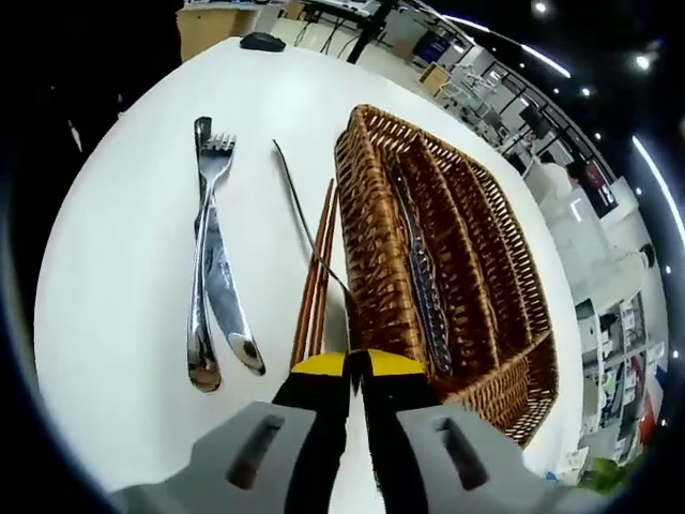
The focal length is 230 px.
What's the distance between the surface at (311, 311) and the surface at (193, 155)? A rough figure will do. 16 centimetres.
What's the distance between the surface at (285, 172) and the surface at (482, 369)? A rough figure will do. 22 centimetres.
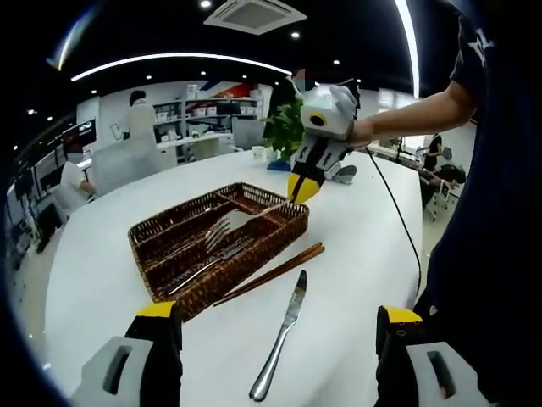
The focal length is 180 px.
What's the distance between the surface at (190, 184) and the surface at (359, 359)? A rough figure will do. 58 centimetres.
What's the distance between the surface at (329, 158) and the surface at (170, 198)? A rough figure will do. 42 centimetres.
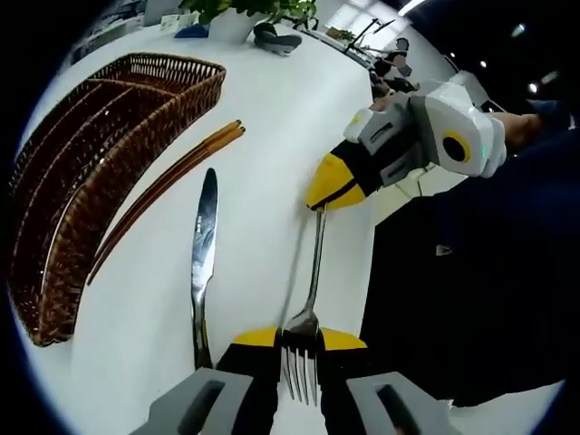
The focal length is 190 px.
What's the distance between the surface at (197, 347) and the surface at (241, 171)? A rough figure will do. 17 centimetres.
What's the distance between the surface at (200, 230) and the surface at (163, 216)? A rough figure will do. 4 centimetres.
